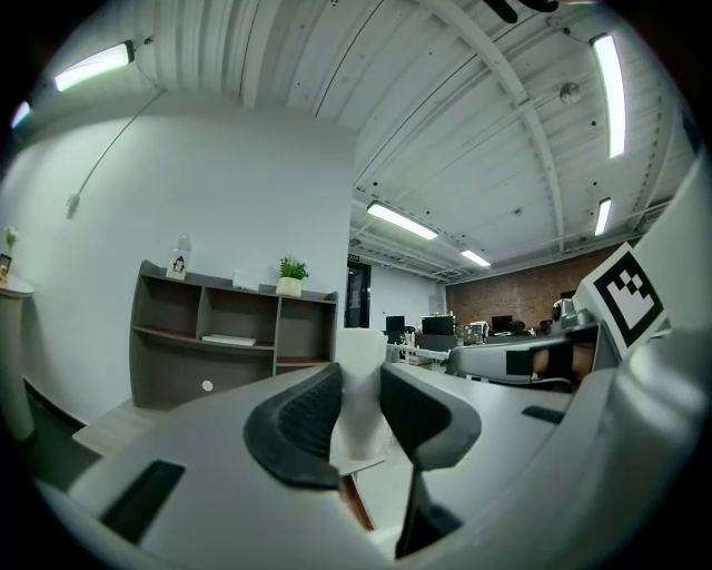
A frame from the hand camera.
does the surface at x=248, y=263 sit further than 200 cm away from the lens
No.

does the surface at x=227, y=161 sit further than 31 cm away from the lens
Yes.

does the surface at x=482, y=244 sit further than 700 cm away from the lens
No.

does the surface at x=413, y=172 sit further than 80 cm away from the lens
Yes.

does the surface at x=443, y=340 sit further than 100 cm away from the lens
Yes.

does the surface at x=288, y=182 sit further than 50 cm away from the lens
Yes.

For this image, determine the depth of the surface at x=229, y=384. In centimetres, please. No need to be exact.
~54 cm.

